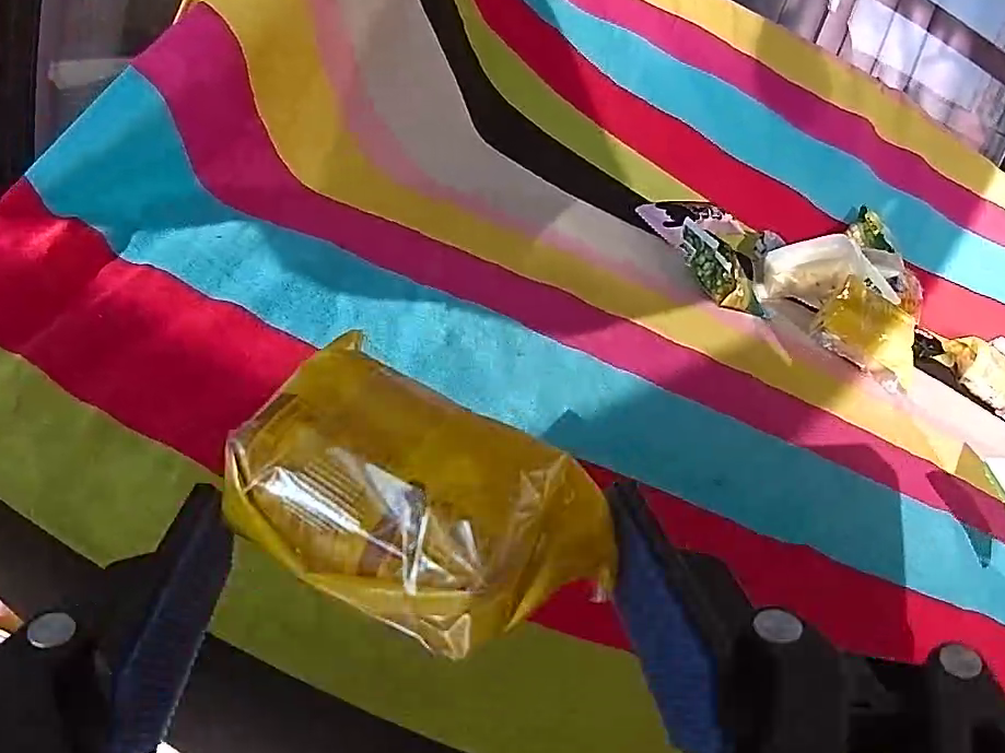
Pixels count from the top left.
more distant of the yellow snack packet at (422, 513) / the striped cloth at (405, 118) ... the striped cloth
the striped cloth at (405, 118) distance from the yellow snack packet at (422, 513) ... 31.0 centimeters
